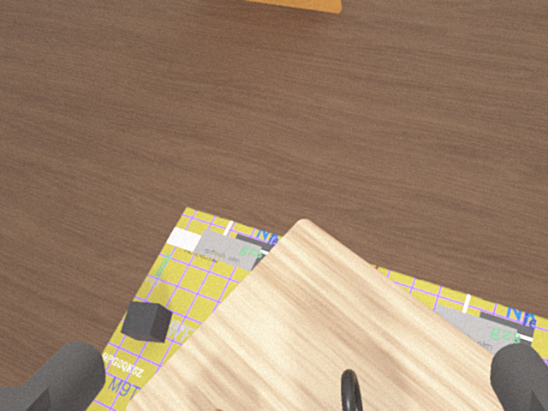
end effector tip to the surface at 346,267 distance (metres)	0.345
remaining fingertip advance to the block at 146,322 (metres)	0.291
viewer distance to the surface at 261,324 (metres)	0.460
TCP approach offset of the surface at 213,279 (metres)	0.342
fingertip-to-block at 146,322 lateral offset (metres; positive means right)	-0.161
